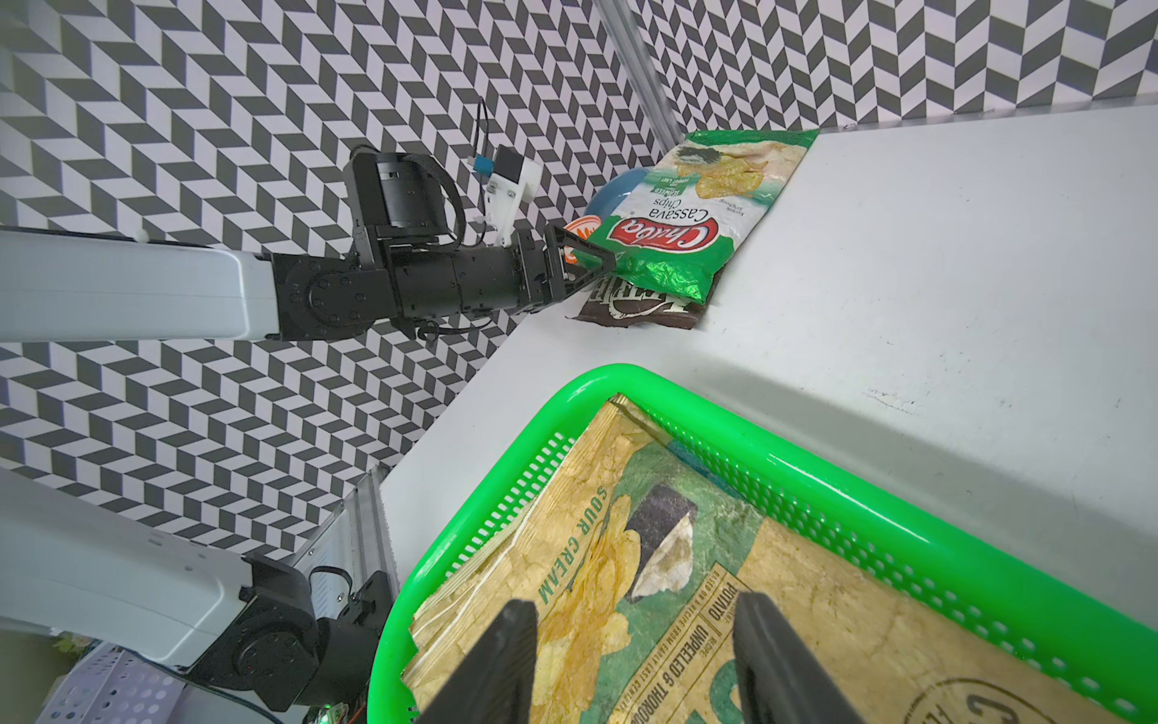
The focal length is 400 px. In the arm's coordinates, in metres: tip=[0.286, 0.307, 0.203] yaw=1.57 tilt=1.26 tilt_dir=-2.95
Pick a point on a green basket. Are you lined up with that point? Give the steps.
Green basket: at (617, 374)
Going straight down, the gripper lands at: (786, 703)
Error right in the picture: about -0.050 m
Error up in the picture: about 0.176 m
Picture right, in the arm's axes = (cos(yaw), sin(yaw)) = (cos(1.57), sin(1.57)) = (0.001, 1.000)
Picture up, in the arm's axes = (-sin(yaw), cos(yaw)) = (-1.000, 0.001)
Move = error right * picture right + error up * picture up = -0.050 * (0.001, 1.000) + 0.176 * (-1.000, 0.001) = (-0.176, -0.050) m
Target = tip + move = (0.286, 0.307) + (-0.176, -0.050) = (0.110, 0.257) m
Distance to move = sqrt((-0.176)^2 + (-0.050)^2) = 0.183 m
Lined up (within 0.02 m)? 0.183 >= 0.02, so no
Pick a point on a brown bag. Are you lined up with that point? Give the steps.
Brown bag: at (640, 310)
Going straight down, the gripper lands at: (786, 703)
Error right in the picture: about -0.057 m
Error up in the picture: about 0.323 m
Picture right, in the arm's axes = (cos(yaw), sin(yaw)) = (cos(1.57), sin(1.57)) = (0.001, 1.000)
Picture up, in the arm's axes = (-sin(yaw), cos(yaw)) = (-1.000, 0.001)
Move = error right * picture right + error up * picture up = -0.057 * (0.001, 1.000) + 0.323 * (-1.000, 0.001) = (-0.323, -0.057) m
Target = tip + move = (0.286, 0.307) + (-0.323, -0.057) = (-0.037, 0.250) m
Distance to move = sqrt((-0.323)^2 + (-0.057)^2) = 0.328 m
Lined up (within 0.02 m)? 0.328 >= 0.02, so no
